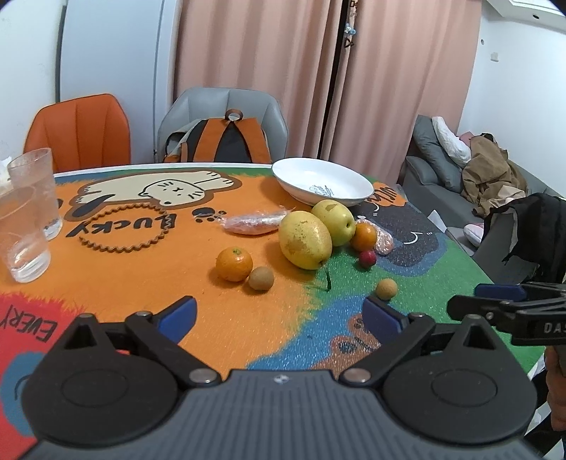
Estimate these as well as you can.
- From the camera's viewpoint, should the small red fruit located at (366, 259) be moved right or left to close the sideways gap to the small brown round fruit located at (260, 280)?
- Left.
- Which edge of the image, left or right, should be trimmed inward to remove the small red fruit located at (366, 259) while keeping the small brown round fruit located at (260, 280)?
- Right.
